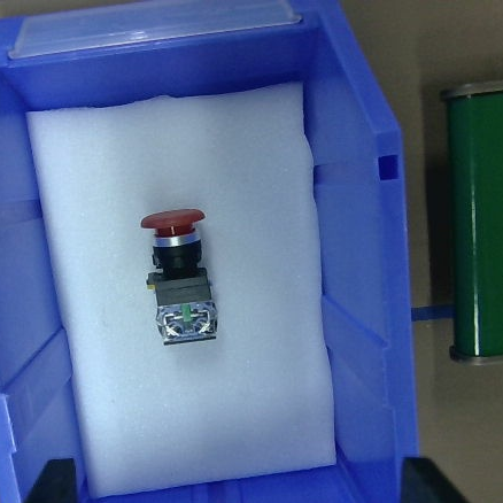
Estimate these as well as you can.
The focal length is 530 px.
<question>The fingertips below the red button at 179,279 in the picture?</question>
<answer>yes</answer>
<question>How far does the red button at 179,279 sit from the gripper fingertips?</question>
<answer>16.3 centimetres</answer>
